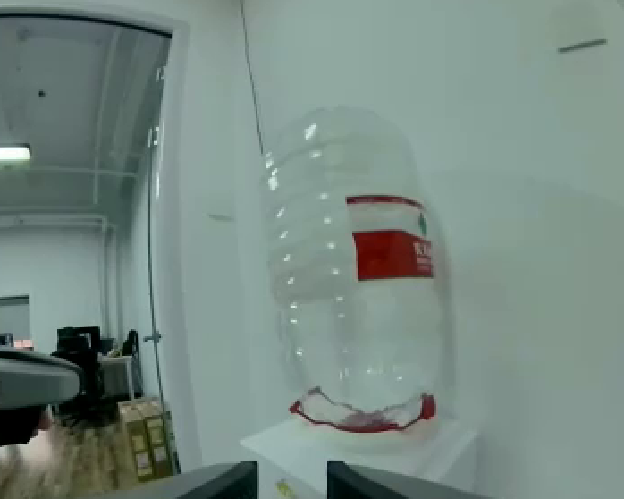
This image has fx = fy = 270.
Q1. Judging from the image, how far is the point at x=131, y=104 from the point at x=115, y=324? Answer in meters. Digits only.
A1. 3.00

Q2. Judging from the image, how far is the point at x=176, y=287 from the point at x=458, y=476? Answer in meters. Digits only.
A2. 0.85

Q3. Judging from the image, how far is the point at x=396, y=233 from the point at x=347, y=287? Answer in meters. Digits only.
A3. 0.09

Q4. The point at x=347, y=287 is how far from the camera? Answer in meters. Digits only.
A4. 0.30

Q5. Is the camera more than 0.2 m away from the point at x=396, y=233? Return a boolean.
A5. true

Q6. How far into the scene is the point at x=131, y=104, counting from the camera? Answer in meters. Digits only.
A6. 2.51

